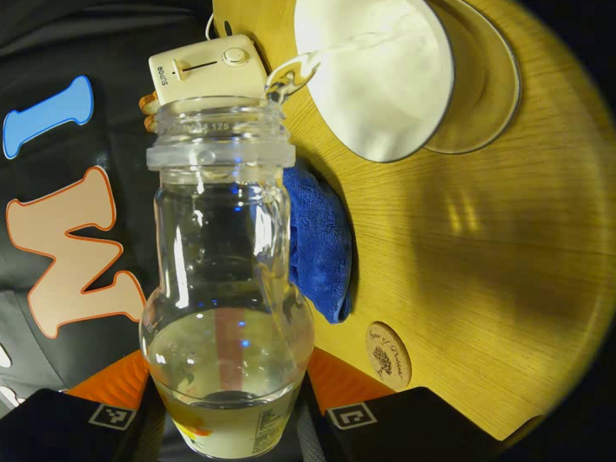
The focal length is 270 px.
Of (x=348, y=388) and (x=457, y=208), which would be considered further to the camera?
(x=457, y=208)

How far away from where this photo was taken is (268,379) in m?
0.08

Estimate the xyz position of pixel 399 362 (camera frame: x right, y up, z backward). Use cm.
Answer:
(10.5, -14.9, -24.0)

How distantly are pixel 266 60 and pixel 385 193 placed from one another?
10.85 inches

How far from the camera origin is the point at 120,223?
0.42 m

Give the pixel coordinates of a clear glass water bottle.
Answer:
(221, 258)

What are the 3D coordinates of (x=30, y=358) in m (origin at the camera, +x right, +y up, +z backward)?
(-0.646, -0.379, -0.319)

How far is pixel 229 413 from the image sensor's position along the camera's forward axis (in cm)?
7.3

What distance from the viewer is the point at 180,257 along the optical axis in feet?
0.24

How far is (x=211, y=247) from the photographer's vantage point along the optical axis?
0.07 meters

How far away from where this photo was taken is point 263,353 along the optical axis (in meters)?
0.08

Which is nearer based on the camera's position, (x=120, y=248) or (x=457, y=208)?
(x=457, y=208)

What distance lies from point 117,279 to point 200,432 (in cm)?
46.6

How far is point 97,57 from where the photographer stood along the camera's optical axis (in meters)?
0.34

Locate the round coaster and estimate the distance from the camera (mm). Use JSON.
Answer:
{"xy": [389, 355], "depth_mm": 260}

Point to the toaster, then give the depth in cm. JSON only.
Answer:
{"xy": [202, 69], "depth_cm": 26.9}

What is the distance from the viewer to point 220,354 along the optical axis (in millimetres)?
72

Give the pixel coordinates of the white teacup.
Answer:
[374, 98]

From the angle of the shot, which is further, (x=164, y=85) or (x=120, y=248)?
(x=120, y=248)

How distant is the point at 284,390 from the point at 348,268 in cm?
19.5

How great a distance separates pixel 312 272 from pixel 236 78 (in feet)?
0.95
